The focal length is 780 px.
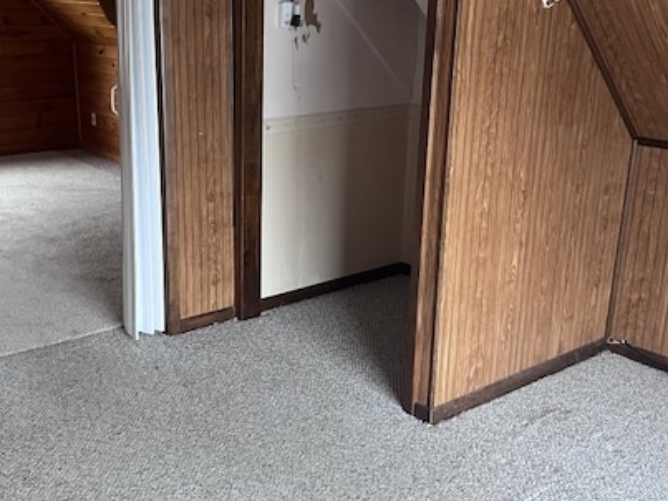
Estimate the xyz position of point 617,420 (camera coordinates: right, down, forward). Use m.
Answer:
(0.94, 0.57, 2.75)

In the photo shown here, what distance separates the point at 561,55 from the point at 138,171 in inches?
62.6

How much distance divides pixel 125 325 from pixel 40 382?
0.51 m

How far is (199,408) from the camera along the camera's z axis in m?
2.66

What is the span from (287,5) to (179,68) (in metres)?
0.57

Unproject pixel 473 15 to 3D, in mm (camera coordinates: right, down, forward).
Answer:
(403, -685, 2321)

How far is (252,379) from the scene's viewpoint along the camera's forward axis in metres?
2.88

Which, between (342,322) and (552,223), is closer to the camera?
(552,223)

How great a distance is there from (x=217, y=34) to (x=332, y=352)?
134cm

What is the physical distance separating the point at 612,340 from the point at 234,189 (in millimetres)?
1646

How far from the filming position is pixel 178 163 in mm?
3057

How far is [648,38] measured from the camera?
2.57 m

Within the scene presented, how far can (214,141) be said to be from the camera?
124 inches

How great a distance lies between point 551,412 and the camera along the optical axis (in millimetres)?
2773

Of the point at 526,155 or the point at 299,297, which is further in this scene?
the point at 299,297

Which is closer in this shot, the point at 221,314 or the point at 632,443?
the point at 632,443

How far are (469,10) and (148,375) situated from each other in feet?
5.54

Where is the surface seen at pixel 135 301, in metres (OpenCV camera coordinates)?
(-0.81, 0.21, 3.14)

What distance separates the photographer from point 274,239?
3483 mm

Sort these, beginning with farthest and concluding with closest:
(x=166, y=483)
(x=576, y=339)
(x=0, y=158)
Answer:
(x=0, y=158), (x=576, y=339), (x=166, y=483)

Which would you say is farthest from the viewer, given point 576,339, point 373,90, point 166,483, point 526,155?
point 373,90

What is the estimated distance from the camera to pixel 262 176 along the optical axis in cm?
334

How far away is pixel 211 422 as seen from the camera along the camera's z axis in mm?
2585
